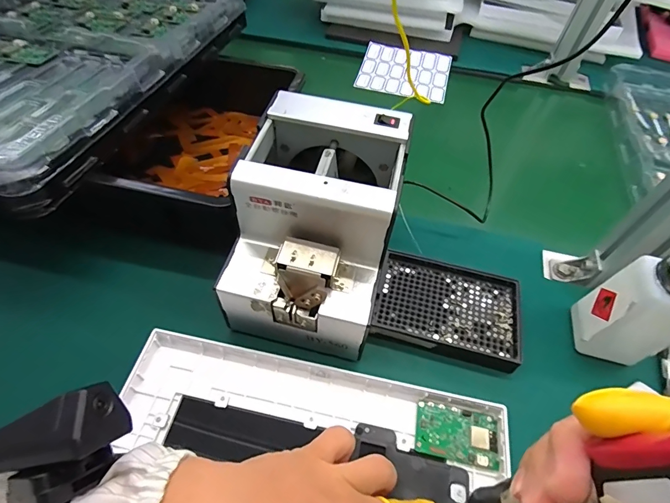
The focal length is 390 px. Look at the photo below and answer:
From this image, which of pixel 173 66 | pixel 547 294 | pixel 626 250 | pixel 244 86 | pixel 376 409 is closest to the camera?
pixel 376 409

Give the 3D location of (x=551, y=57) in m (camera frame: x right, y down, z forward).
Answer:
(0.384, -0.344, 0.694)

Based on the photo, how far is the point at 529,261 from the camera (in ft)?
1.426

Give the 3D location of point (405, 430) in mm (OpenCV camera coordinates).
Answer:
(56, 145, 313)

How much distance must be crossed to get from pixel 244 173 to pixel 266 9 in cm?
70.1

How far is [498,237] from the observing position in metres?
0.446

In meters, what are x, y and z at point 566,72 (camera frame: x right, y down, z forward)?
(0.407, -0.315, 0.688)

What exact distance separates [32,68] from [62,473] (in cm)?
49.5

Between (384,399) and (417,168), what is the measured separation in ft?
1.592

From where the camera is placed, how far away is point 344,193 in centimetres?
27.8

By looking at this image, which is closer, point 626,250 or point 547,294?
point 626,250

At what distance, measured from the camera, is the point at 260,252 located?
324mm

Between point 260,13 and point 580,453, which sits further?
point 260,13

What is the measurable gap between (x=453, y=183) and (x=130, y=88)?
541 millimetres

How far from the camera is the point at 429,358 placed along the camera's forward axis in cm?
35.8

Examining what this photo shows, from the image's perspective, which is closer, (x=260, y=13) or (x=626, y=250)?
(x=626, y=250)

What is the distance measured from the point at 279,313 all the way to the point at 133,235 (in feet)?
0.812

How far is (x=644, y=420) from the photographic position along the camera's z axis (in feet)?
0.433

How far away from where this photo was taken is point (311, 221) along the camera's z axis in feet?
0.986

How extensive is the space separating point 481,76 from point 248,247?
0.600 metres

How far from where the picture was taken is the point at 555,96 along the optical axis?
0.727 meters

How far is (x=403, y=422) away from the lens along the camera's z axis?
317mm

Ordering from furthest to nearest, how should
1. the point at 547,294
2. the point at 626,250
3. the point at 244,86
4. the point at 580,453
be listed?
1. the point at 244,86
2. the point at 547,294
3. the point at 626,250
4. the point at 580,453
